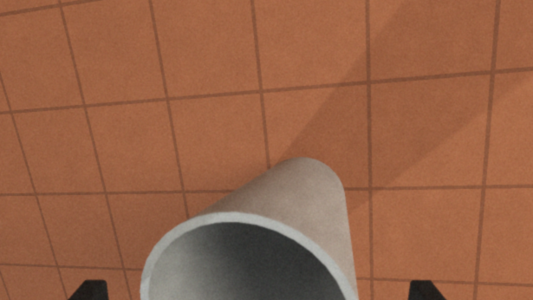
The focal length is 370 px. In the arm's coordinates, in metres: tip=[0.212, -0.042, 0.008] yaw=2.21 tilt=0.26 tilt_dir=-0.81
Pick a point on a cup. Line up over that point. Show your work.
Cup: at (260, 290)
Where the gripper would land: (305, 199)
Offset right in the image ≈ -0.012 m
Offset up in the image ≈ -0.027 m
Image right, in the arm's axes = (cos(yaw), sin(yaw)) = (cos(2.21), sin(2.21)) = (-0.597, 0.803)
Image up, in the arm's axes = (-sin(yaw), cos(yaw)) = (-0.803, -0.597)
Move = offset right * image right + offset up * image up = -0.012 * (-0.597, 0.803) + (-0.027) * (-0.803, -0.597) = (0.029, 0.006) m
Goal = tip + move = (0.212, -0.042) + (0.029, 0.006) = (0.241, -0.036) m
Length of the move = sqrt(0.029^2 + 0.006^2) = 0.030 m
Lined up before moving (within 0.02 m)? 0.030 >= 0.02, so no
